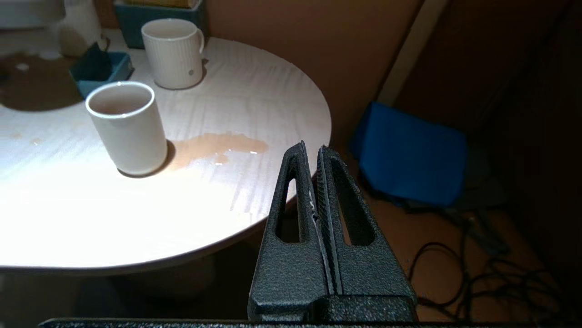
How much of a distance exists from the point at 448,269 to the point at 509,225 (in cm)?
24.5

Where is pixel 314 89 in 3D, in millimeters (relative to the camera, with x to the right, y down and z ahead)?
(45, -153, 580)

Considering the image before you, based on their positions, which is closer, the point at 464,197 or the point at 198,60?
the point at 198,60

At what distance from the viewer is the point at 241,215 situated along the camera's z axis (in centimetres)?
35.0

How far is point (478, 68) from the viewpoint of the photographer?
715 mm

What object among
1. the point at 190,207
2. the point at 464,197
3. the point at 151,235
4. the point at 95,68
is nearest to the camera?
the point at 151,235

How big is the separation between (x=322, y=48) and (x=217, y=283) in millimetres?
691

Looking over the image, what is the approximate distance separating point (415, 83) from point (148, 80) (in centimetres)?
65.6

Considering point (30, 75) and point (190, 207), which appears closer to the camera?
point (190, 207)

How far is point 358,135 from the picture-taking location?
0.82 metres

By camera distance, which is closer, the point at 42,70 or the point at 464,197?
the point at 42,70

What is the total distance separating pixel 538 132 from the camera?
26.30 inches

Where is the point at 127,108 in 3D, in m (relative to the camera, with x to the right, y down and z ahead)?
(-0.213, -0.074, 0.373)

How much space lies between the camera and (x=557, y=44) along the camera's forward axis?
623 millimetres

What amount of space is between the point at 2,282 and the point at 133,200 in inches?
32.27

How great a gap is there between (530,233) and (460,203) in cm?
16.8

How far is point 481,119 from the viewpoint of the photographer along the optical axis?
81.3 centimetres

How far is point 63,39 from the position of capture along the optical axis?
558mm

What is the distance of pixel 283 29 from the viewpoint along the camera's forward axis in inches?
28.56

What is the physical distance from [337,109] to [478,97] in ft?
1.25

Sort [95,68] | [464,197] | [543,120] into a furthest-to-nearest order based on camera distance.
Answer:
[464,197]
[543,120]
[95,68]

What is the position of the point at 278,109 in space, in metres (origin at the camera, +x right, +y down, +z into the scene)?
(-0.025, -0.100, 0.517)

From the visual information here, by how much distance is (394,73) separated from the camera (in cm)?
79.4
